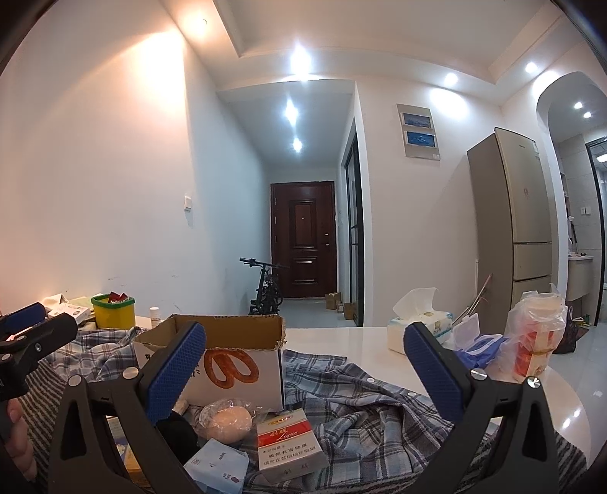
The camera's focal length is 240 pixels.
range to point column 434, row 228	1.6 m
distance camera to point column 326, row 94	1.9 m
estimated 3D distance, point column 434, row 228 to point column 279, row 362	1.7 m
